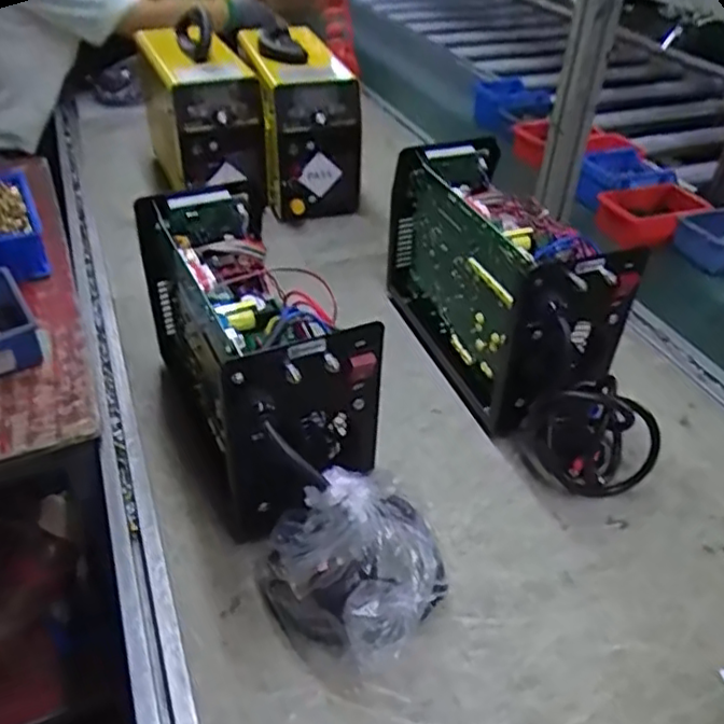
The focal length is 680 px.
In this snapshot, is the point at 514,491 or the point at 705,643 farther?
the point at 514,491

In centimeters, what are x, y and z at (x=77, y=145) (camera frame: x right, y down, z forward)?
(-56.4, -42.7, 134.1)

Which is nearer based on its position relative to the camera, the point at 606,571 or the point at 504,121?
the point at 606,571

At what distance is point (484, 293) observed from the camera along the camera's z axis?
0.693 m

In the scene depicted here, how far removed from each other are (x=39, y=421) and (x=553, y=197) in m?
0.732

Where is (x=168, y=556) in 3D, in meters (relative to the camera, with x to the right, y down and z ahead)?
(-0.166, 0.167, 0.581)

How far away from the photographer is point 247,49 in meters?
1.129

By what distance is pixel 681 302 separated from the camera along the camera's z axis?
35.06 inches

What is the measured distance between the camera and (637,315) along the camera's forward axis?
2.801 feet

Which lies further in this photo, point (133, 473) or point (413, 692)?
point (133, 473)

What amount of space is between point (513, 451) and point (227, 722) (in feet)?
1.188

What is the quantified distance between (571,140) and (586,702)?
71.1cm

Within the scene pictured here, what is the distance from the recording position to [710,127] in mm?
1664

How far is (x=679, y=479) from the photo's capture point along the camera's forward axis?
0.667 metres

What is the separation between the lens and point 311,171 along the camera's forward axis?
1.024m

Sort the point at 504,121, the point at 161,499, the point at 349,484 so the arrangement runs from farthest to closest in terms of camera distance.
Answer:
the point at 504,121 > the point at 161,499 > the point at 349,484

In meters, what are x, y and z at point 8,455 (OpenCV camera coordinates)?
(-0.336, 0.088, 0.643)

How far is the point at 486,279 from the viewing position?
67.9 cm

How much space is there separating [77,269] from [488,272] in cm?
64.0

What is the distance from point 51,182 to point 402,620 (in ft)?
3.909

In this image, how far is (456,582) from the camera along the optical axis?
1.855ft

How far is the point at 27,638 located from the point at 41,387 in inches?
19.66

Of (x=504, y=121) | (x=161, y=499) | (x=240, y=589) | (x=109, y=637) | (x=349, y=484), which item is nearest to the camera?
(x=349, y=484)
